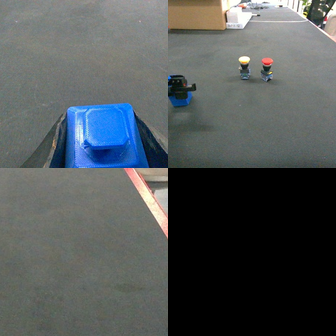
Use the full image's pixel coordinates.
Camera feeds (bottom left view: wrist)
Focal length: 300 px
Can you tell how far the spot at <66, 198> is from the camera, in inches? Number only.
26.6
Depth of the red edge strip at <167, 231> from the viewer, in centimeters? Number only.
59.2
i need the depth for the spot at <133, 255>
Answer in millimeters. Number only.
510
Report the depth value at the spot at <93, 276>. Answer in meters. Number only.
0.454
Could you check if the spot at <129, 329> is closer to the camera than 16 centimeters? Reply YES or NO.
NO
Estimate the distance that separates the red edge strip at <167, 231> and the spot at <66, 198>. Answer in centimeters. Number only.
22.7
